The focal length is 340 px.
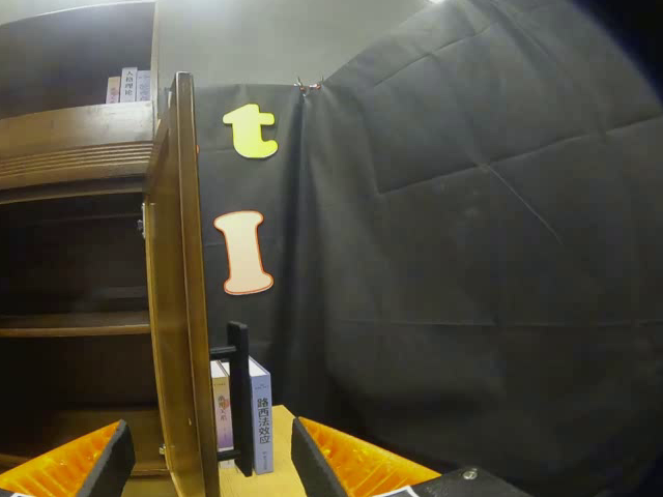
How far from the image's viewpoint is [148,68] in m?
0.653

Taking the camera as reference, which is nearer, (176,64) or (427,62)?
(427,62)

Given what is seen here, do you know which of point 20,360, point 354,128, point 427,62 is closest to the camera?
point 20,360

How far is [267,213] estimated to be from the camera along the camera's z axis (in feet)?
4.042

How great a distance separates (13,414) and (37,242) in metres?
0.498

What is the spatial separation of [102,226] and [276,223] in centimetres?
67.9

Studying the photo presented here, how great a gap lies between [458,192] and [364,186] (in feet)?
1.124

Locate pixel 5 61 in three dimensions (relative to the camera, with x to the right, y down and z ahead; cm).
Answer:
(-73.6, -61.3, 40.6)

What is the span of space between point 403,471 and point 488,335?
68.6 cm

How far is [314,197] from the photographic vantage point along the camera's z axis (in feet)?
4.009

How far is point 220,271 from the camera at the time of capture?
1.136 metres

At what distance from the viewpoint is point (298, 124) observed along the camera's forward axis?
1.345m

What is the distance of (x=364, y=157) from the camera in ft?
3.391

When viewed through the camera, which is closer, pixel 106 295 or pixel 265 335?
pixel 106 295

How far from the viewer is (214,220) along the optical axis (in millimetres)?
1158

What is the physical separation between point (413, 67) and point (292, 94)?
70.5cm

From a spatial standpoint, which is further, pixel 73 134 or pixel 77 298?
pixel 77 298

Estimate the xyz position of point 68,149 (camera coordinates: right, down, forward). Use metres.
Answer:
(-0.345, -0.173, 0.336)

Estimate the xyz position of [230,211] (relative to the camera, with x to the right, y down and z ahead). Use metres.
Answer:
(-0.368, -0.158, 1.184)

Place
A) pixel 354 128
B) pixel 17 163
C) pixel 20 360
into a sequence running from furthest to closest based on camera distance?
1. pixel 354 128
2. pixel 20 360
3. pixel 17 163

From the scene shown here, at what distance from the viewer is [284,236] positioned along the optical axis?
1.240m

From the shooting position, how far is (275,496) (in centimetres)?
43.7

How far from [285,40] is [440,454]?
198.7 cm
